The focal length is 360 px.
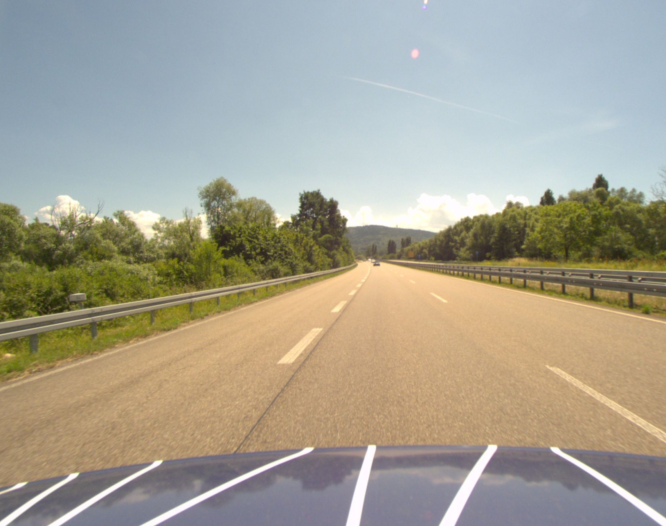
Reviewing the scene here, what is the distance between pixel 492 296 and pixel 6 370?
14042mm

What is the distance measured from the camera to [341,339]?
7.84 m

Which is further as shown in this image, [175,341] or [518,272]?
[518,272]

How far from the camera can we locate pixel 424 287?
19.4 m

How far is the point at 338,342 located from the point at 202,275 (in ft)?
46.8

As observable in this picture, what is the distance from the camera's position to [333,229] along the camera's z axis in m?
61.7

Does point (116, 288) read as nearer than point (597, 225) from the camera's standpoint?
Yes

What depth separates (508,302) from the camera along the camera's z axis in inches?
465

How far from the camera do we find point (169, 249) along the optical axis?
5963cm

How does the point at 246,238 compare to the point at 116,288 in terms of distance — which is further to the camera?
the point at 246,238

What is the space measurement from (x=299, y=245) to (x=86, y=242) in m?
30.0

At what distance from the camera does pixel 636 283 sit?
975 centimetres

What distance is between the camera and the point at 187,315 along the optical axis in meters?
12.3

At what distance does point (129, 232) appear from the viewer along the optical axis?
49.8 m

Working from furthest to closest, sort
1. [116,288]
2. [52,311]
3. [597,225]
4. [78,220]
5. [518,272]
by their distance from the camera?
[78,220] → [597,225] → [518,272] → [116,288] → [52,311]

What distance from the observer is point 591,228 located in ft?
139

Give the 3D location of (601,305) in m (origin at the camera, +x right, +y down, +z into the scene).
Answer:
(8.21, 1.30, 10.00)

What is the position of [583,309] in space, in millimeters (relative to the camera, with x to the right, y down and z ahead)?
(7221, 1334, 9471)

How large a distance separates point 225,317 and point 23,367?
20.4ft

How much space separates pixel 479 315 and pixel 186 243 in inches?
1995

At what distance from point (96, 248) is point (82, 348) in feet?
139

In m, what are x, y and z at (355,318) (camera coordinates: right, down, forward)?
(0.71, 1.67, 10.60)

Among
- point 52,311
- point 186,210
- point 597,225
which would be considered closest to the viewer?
point 52,311
